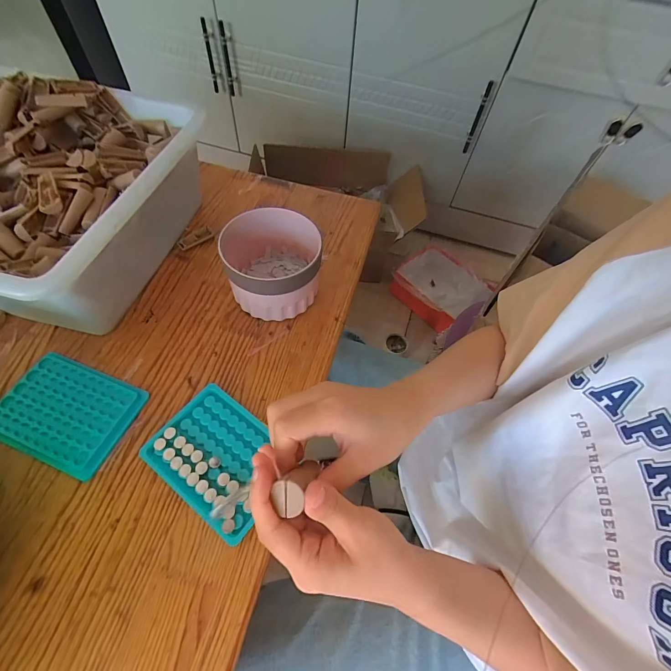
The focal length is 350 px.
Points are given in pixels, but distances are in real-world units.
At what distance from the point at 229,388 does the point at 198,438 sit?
0.195 ft

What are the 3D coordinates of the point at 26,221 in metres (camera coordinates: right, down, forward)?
(-0.312, -0.115, 0.352)

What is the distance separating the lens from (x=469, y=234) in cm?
120.7

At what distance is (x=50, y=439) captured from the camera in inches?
13.15

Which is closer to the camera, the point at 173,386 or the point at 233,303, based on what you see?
the point at 173,386

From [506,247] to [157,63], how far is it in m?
1.263

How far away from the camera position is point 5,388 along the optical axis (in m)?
0.368

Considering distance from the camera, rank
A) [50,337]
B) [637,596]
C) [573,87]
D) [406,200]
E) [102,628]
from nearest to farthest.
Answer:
[637,596] → [102,628] → [50,337] → [573,87] → [406,200]

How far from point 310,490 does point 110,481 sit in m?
0.238

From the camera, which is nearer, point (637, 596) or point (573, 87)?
point (637, 596)

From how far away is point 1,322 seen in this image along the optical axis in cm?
40.0

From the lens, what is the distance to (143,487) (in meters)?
0.325

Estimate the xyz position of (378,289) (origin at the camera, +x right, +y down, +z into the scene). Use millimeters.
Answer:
(143, -152, 1154)

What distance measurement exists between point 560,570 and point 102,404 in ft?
1.404

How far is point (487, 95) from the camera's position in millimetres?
793

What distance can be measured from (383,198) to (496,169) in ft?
1.074

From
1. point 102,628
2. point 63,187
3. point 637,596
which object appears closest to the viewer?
point 637,596

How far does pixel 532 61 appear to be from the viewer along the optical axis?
71.4cm

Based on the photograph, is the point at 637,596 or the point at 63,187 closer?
the point at 637,596

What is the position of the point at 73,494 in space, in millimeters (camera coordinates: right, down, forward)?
(-240, 146, 319)

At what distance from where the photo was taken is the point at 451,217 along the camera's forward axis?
3.763 ft

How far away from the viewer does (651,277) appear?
0.722ft

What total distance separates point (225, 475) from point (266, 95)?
43.58 inches
